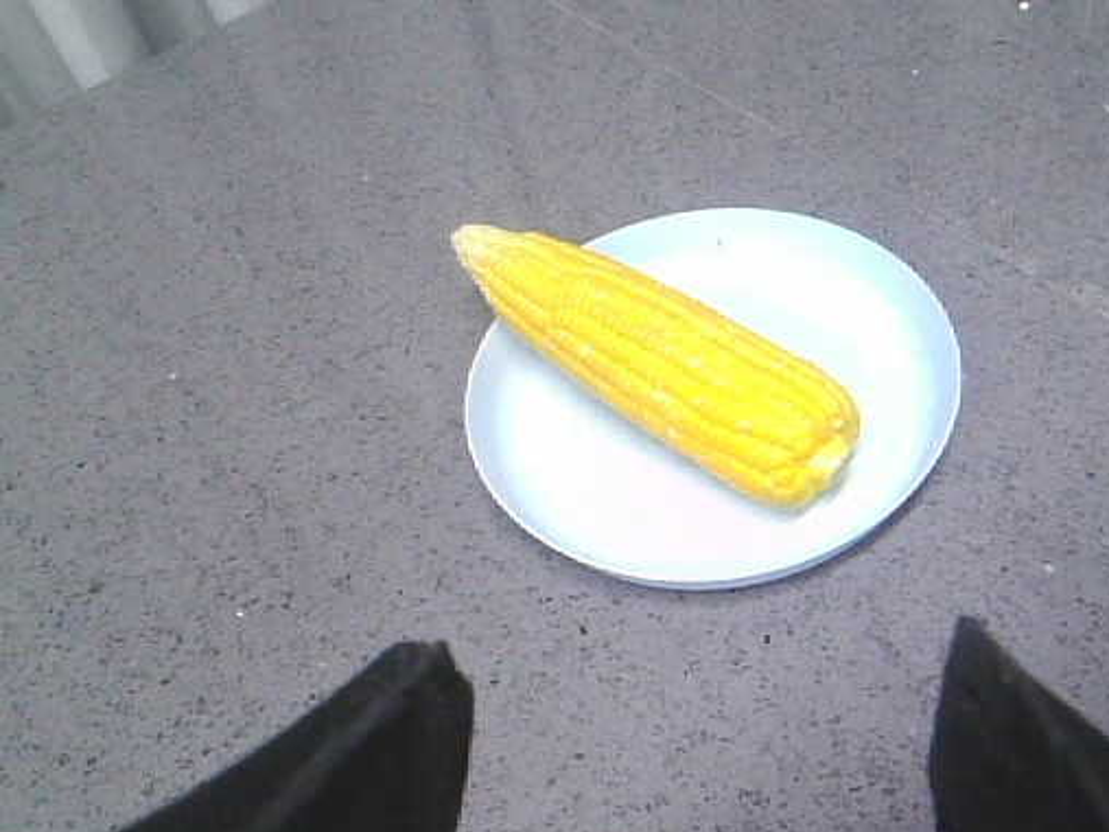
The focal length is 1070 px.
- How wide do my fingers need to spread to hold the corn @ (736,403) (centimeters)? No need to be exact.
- ~5 cm
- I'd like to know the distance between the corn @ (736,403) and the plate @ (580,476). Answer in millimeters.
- ~71 mm
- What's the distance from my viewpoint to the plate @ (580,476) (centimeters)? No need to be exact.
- ~39 cm
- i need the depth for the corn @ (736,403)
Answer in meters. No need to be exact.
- ~0.36 m
